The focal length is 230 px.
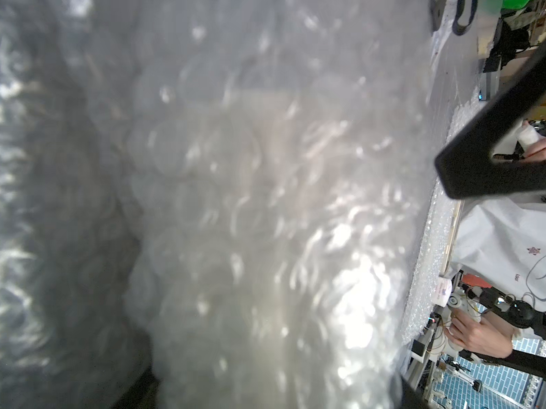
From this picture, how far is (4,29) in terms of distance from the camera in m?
0.042

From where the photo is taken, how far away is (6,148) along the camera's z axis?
0.133 ft

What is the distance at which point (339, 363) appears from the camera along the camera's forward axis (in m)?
0.058

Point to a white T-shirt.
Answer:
[542, 248]

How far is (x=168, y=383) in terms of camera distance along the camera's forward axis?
0.205 feet

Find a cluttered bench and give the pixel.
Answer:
[525, 53]

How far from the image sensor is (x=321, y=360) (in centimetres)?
5.8

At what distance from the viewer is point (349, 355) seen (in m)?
0.059

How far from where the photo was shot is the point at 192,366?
2.41 inches

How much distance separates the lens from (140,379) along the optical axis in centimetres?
6.4
